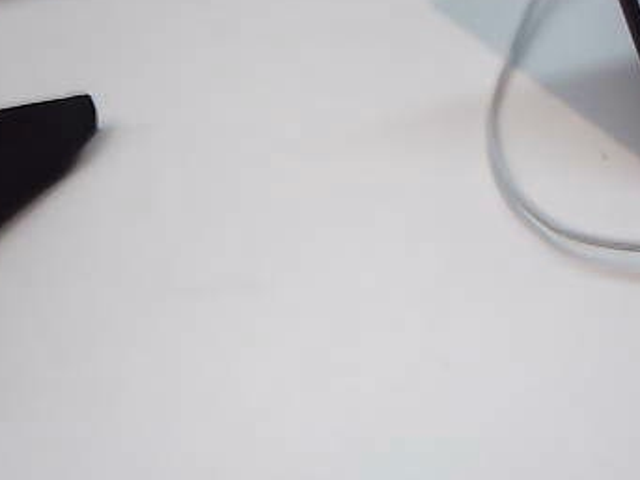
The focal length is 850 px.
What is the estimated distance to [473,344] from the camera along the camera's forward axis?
0.269 meters

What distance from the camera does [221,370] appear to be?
0.281 meters

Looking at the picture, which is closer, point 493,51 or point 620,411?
point 620,411

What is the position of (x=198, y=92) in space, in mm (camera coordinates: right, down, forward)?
(-63, -76, 441)

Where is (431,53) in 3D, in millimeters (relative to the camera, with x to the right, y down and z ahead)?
(57, -95, 429)

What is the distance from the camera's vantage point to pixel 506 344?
0.266m

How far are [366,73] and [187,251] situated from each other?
14.5cm

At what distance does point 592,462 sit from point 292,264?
0.435ft

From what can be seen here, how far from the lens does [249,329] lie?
29.4 centimetres

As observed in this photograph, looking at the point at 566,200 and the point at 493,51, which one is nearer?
the point at 566,200

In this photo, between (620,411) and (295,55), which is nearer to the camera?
(620,411)

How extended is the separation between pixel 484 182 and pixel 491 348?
0.296ft

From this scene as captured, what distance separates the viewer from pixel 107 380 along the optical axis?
0.287 meters

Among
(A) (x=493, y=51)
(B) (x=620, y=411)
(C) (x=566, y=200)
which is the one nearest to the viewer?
(B) (x=620, y=411)

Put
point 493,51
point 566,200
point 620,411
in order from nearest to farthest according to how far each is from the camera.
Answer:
point 620,411
point 566,200
point 493,51

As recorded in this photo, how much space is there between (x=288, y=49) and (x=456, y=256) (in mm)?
204

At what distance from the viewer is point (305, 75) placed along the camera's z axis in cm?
43.5

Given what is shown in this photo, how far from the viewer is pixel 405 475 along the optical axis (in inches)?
9.29

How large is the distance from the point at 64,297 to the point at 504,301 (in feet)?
0.542

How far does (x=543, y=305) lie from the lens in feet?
0.907

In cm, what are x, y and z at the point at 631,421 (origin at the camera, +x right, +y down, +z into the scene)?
(8.7, 5.1, 23.6)

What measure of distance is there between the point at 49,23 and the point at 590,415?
0.444m

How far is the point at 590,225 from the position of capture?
303mm
